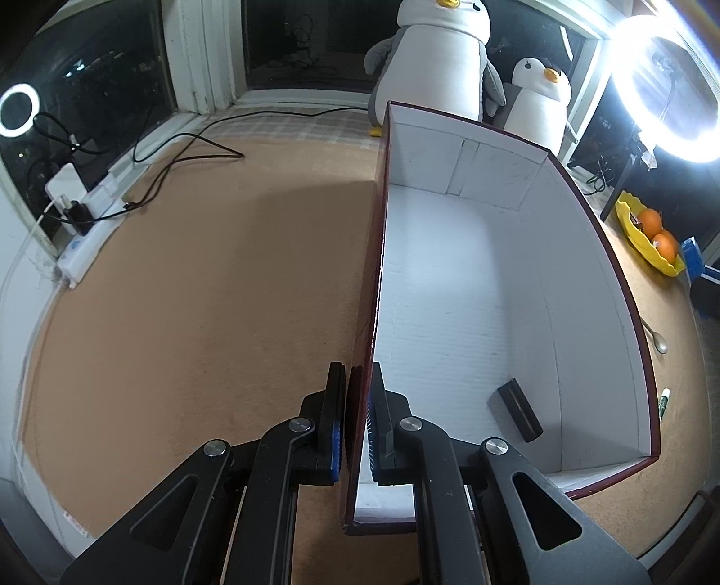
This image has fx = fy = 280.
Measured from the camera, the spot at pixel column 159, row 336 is 18.7 centimetres away.
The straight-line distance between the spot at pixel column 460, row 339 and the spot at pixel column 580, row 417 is 12.7 centimetres.
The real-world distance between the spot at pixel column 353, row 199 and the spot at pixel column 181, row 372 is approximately 23.4 centimetres.
